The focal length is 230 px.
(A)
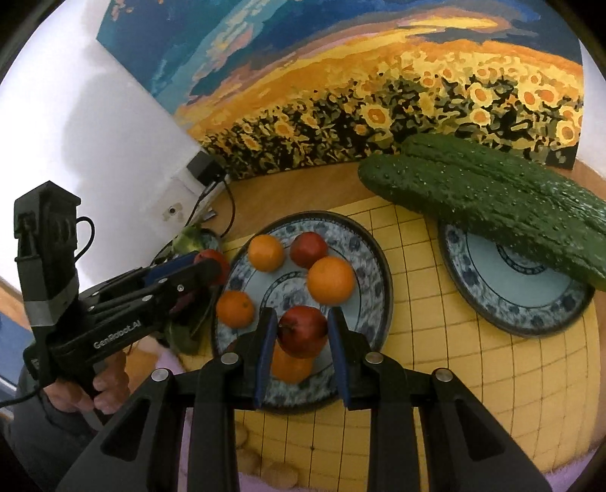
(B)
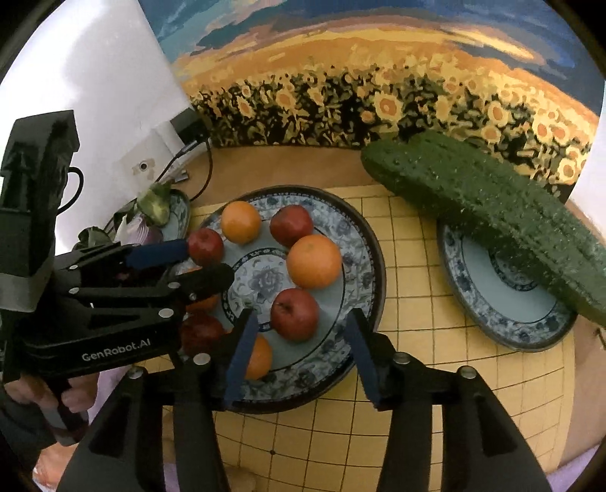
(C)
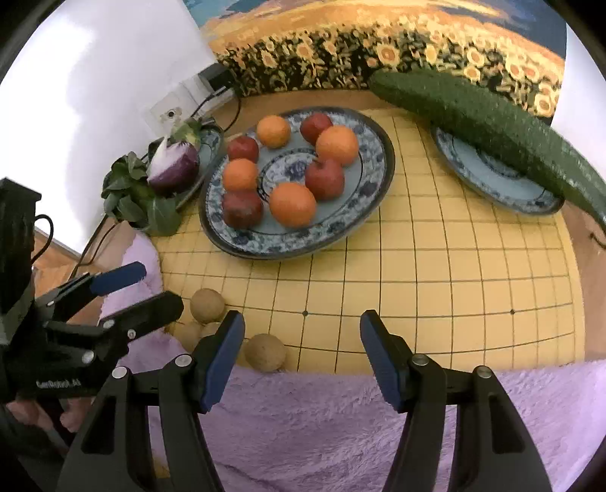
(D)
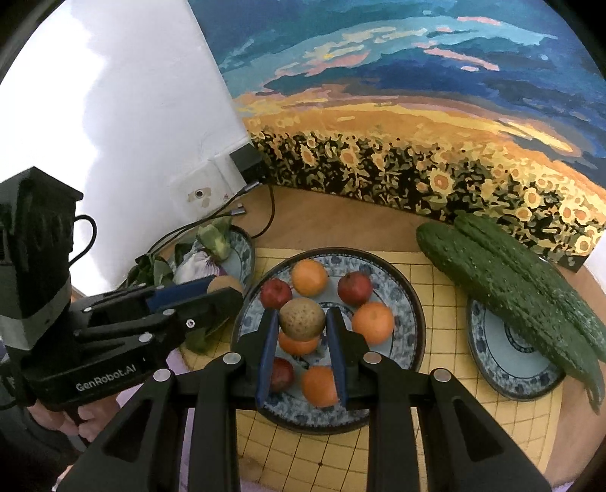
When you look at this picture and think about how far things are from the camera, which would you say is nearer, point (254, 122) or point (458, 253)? Point (458, 253)
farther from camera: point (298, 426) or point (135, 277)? Point (135, 277)
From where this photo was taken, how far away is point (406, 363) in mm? 156 mm
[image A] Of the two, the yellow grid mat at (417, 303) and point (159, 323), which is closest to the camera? Point (159, 323)
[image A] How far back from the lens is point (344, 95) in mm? 180 mm
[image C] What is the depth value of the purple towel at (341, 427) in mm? 102 mm
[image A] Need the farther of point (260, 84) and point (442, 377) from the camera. Point (260, 84)
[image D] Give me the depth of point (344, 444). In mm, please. 140 mm
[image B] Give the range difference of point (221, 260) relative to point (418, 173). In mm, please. 66 mm
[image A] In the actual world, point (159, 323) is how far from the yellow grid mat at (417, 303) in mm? 169 mm
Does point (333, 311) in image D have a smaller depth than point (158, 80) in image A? Yes
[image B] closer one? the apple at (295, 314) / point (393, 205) The apple at (295, 314)
